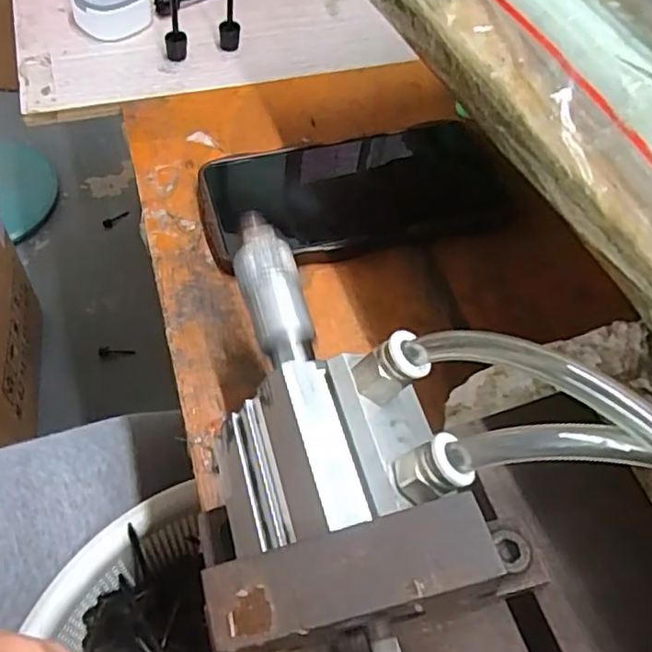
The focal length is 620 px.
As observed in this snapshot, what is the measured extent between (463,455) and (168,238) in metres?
0.217

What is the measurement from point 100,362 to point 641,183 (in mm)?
1032

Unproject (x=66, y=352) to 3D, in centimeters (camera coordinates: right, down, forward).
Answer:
(-48.5, 4.7, 108.1)

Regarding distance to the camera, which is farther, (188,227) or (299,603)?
(188,227)

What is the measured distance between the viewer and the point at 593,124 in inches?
7.52

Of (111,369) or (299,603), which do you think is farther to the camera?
(111,369)

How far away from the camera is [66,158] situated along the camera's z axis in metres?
1.403

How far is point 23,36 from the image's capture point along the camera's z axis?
0.404 meters

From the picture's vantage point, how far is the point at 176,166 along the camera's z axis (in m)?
0.357

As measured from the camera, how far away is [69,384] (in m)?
1.053

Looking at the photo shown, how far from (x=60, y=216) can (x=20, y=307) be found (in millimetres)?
377

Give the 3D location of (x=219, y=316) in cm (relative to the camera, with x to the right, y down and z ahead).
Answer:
(-5.7, -0.5, 30.7)

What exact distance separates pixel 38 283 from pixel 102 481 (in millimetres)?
826

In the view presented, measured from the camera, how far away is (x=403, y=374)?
0.600 feet

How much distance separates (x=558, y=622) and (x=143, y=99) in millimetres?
356

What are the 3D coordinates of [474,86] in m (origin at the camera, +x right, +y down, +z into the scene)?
(0.047, -0.081, 0.216)

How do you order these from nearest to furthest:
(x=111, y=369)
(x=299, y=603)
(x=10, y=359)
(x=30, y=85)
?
(x=299, y=603)
(x=30, y=85)
(x=10, y=359)
(x=111, y=369)

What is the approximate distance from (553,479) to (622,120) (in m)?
0.117

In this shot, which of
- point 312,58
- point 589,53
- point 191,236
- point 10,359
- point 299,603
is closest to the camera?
point 299,603

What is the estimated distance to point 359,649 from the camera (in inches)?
8.21

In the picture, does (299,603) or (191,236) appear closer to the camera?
(299,603)

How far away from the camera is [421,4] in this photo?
236mm

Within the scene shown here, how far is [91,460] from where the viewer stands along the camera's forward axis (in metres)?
0.453
